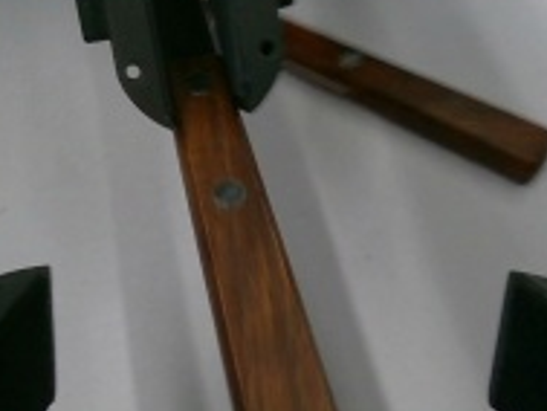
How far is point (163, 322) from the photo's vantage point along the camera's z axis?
158mm

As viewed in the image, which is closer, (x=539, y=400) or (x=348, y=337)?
(x=539, y=400)

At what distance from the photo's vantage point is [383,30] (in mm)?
213

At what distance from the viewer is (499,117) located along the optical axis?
0.180 meters

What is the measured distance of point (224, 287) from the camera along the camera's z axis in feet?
0.339

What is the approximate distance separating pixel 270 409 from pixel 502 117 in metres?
0.120

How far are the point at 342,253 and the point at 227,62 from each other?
2.60 inches

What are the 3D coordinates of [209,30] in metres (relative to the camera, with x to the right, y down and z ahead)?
(-0.014, -0.037, 0.138)

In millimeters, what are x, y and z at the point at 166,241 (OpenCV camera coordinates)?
(-30, 10, 171)

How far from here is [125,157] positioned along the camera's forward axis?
18.6cm

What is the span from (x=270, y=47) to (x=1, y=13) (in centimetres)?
13.8

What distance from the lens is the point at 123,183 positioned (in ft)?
0.593

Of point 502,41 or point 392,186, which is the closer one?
point 392,186

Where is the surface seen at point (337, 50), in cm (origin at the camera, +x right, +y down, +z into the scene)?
(1.8, -4.6, 19.5)

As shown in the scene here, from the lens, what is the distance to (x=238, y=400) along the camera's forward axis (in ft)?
0.309

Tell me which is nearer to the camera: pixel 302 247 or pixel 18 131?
pixel 302 247

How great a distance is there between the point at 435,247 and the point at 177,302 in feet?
0.228

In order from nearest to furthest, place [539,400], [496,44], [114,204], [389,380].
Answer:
[539,400] → [389,380] → [114,204] → [496,44]

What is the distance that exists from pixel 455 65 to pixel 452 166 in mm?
38

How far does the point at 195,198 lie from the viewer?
0.371ft

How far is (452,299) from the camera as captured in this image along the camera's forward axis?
0.163 metres

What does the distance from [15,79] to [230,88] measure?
108mm

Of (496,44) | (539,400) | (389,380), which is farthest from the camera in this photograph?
(496,44)
